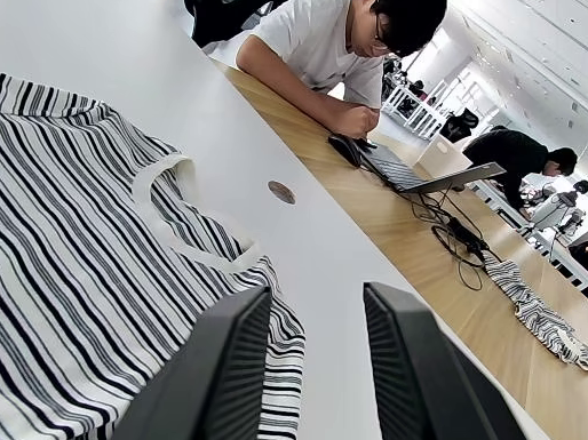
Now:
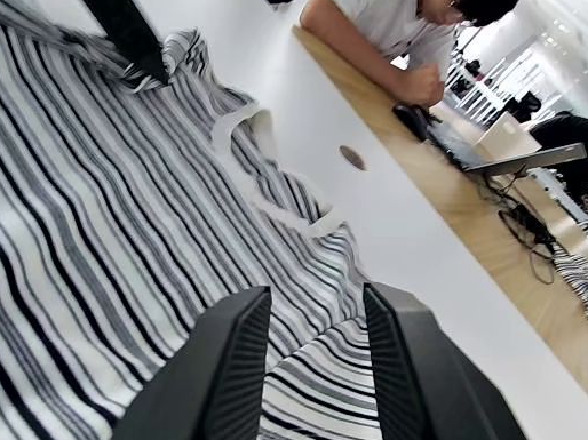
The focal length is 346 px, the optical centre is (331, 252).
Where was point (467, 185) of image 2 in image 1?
[402, 205]
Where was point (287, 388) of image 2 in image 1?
hidden
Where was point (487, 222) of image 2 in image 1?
[420, 238]
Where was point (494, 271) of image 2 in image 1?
[422, 284]
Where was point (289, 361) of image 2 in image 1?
hidden
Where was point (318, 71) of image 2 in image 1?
[249, 111]
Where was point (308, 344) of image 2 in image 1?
hidden
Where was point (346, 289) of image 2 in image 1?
hidden
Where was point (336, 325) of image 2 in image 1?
hidden
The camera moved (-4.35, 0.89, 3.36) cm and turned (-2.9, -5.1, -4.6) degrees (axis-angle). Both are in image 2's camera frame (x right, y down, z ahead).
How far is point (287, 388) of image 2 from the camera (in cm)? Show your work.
Same point in image 1: hidden, so can't triangulate
Depth ≈ 18.5 cm
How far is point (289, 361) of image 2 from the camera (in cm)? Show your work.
Same point in image 1: hidden, so can't triangulate
Depth ≈ 19.6 cm
